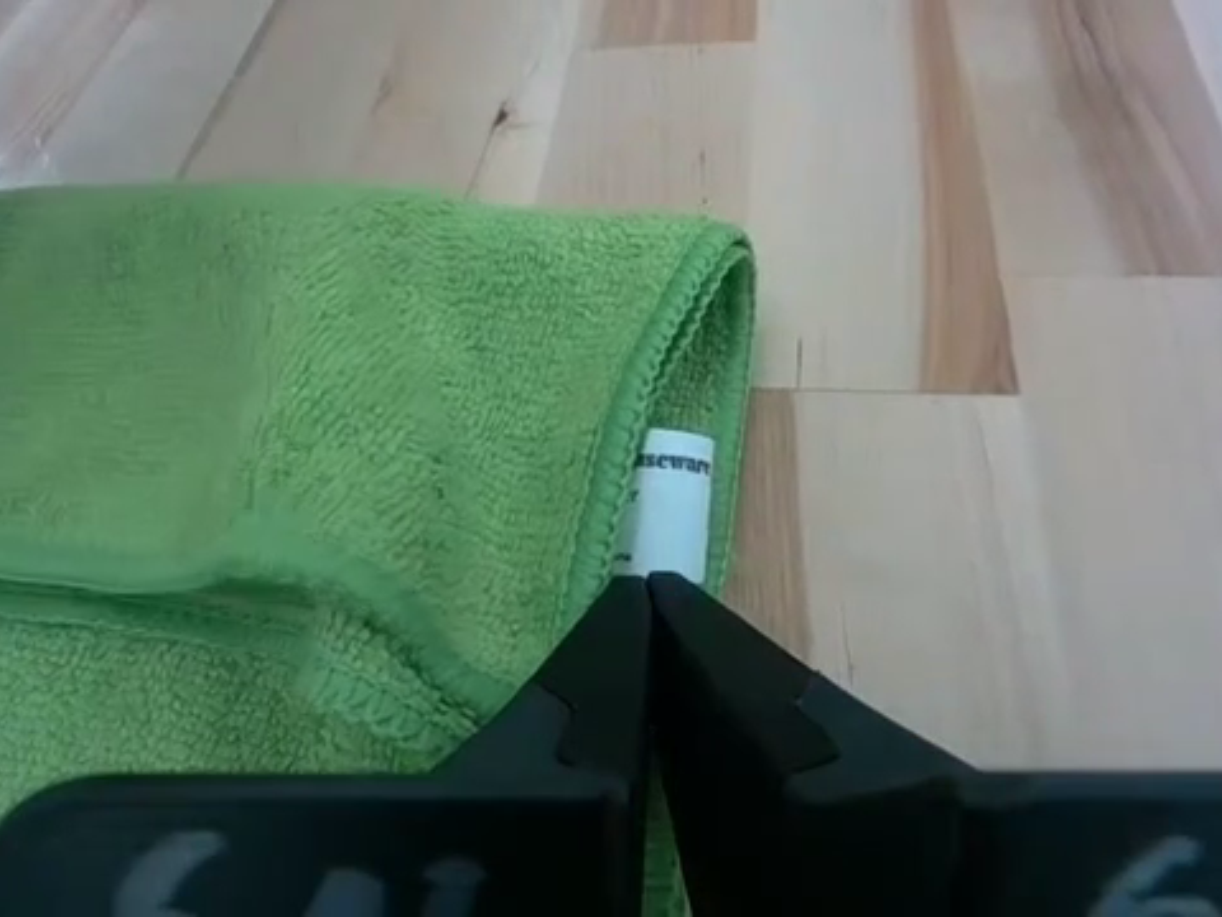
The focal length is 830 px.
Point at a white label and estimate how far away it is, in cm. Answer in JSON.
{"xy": [663, 546], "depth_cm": 11.6}
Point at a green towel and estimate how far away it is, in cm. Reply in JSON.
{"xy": [192, 436], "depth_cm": 13.8}
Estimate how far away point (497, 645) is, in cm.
11.2
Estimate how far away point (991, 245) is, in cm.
14.4
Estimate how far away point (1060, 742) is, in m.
0.101
